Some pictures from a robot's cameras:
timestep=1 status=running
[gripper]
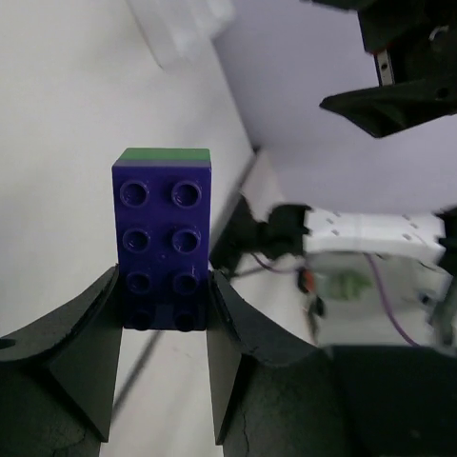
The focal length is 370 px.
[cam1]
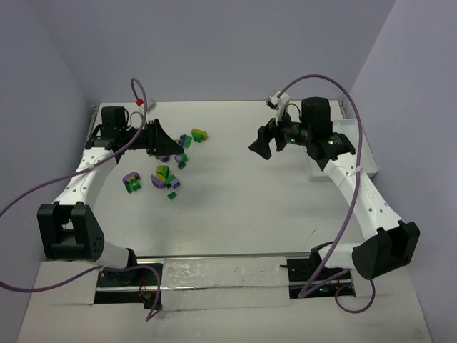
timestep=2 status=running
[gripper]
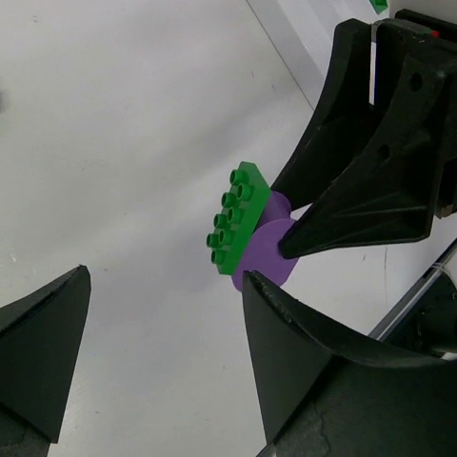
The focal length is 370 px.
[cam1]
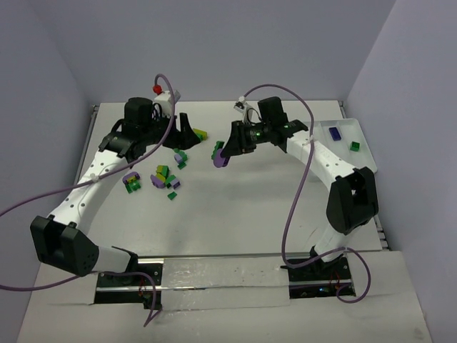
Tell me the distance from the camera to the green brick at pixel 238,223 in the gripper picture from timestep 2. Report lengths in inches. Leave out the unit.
8.2

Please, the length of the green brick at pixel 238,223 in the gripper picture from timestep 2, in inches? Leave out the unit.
2.6

